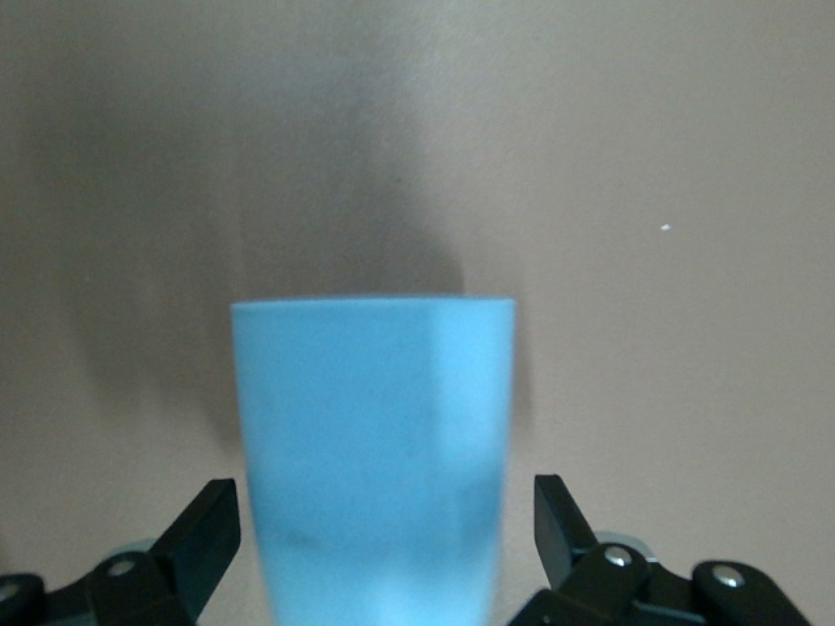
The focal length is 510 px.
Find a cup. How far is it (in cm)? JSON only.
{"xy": [375, 398], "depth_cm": 12.5}
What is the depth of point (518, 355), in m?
0.186
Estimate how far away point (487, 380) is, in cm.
14.3
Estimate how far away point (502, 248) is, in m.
0.184
